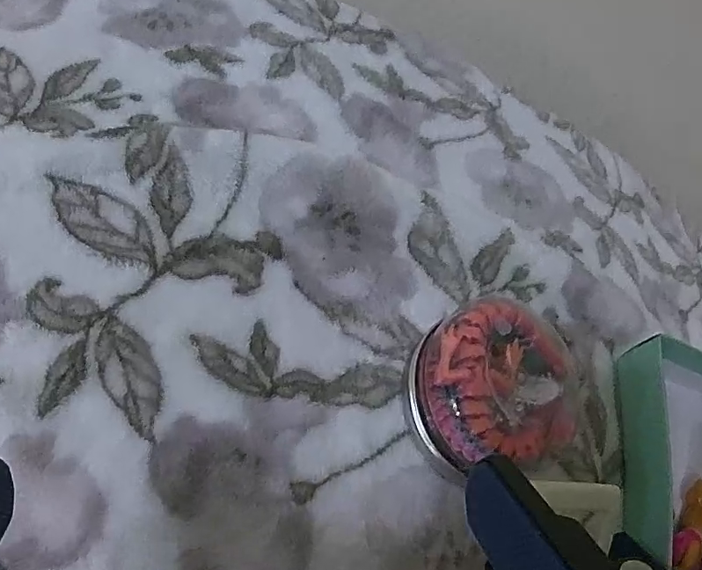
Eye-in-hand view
Question: Could you check which is nearer to the camera, the surface at x=281, y=121 or the surface at x=526, y=361?
Answer: The surface at x=526, y=361

Question: Identify whichever of the surface at x=230, y=156 and the surface at x=197, y=23 lies farther from the camera.
Answer: The surface at x=197, y=23

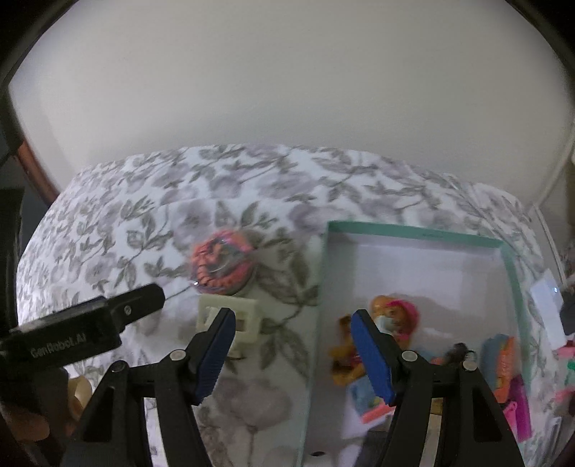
Question: Could you check which is nearer to the camera, the surface at x=254, y=95 or the surface at x=361, y=303?
Answer: The surface at x=361, y=303

Question: Identify whichever of the surface at x=211, y=146 and the surface at x=384, y=157 lies farther from the camera.
Answer: The surface at x=211, y=146

